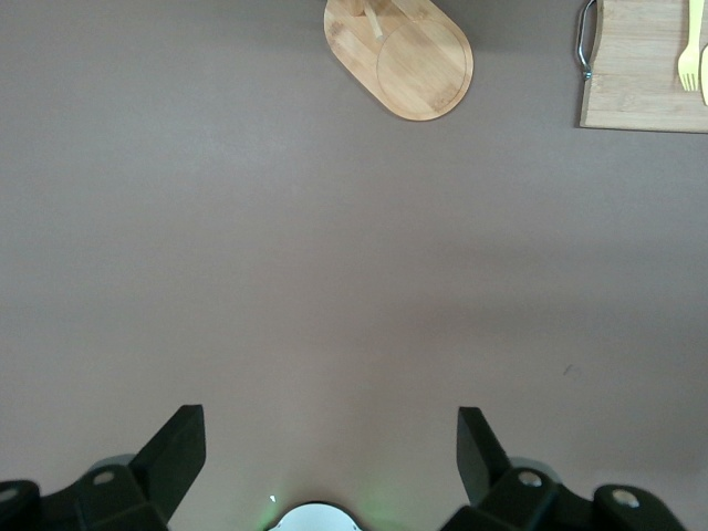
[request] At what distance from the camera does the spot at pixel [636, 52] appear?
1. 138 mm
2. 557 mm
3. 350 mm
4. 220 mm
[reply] 2. 557 mm
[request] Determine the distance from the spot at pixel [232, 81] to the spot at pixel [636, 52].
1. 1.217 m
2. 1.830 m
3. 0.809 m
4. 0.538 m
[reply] 4. 0.538 m
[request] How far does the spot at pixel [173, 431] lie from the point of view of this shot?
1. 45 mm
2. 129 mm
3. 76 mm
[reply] 2. 129 mm
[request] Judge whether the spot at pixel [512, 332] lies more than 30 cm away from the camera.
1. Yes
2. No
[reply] 1. Yes
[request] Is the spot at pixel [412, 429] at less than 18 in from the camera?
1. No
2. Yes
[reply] 1. No
